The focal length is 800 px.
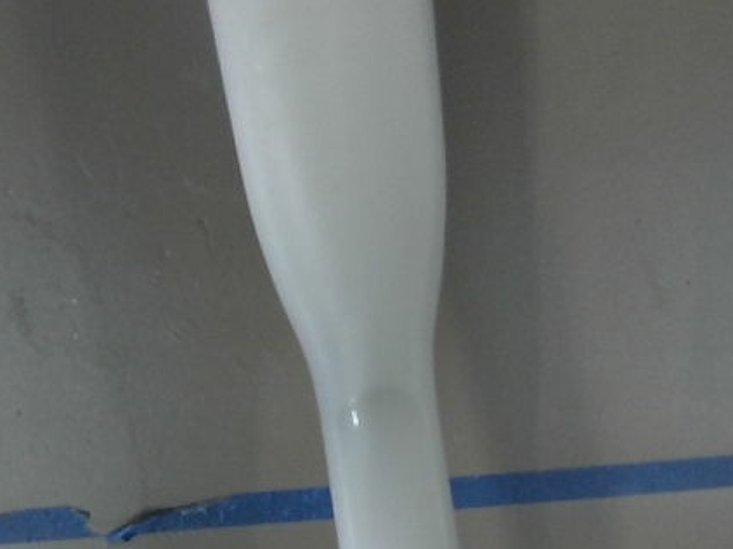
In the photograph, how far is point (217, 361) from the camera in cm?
20.6

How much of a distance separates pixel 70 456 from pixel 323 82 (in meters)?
0.127

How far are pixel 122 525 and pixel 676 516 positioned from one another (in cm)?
15.8

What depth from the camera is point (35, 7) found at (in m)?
0.183

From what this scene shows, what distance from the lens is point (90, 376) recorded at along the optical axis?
0.203 m

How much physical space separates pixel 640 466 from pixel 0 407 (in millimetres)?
175

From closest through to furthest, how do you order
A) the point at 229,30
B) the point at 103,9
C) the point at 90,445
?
the point at 229,30 → the point at 103,9 → the point at 90,445

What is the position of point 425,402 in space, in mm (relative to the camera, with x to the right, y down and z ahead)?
(11, 25, 153)

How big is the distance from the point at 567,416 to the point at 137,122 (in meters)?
0.137

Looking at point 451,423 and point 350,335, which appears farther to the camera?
point 451,423

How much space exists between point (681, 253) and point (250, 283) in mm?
113

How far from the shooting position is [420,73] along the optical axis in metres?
0.146

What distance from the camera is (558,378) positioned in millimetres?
219

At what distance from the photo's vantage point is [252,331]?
0.206 metres

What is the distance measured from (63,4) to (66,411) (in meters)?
0.100

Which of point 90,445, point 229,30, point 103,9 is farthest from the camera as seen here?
point 90,445

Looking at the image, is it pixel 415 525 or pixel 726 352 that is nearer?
pixel 415 525

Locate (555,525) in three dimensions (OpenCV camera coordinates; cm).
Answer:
(5.4, 7.2, 22.9)

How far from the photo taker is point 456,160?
202mm

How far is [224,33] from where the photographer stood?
0.143m

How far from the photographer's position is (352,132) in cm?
14.4

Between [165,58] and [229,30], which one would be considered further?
[165,58]

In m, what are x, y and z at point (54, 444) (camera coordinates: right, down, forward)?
(-0.083, 0.045, 0.206)
